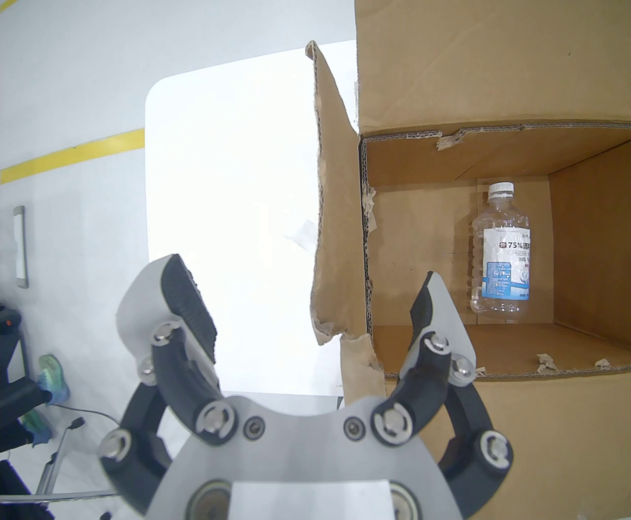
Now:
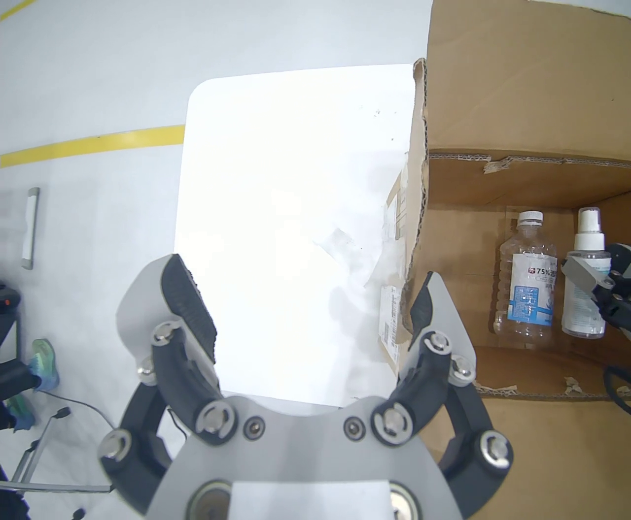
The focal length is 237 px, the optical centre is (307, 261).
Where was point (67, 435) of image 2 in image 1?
[85, 444]
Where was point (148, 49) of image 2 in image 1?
[112, 51]
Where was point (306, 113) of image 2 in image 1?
[264, 103]
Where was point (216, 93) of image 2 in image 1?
[171, 92]
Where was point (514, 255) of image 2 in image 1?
[485, 230]
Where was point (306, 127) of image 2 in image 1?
[265, 117]
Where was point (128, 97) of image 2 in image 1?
[99, 103]
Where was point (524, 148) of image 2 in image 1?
[476, 118]
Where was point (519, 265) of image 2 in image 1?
[490, 241]
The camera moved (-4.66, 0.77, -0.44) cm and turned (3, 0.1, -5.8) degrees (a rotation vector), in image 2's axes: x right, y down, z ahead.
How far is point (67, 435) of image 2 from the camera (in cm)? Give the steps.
In image 1: (85, 444)
Lens distortion: too large to triangulate
Depth: about 113.9 cm
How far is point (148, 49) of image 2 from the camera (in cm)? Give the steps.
In image 1: (112, 51)
Lens distortion: too large to triangulate
Depth: about 119.6 cm
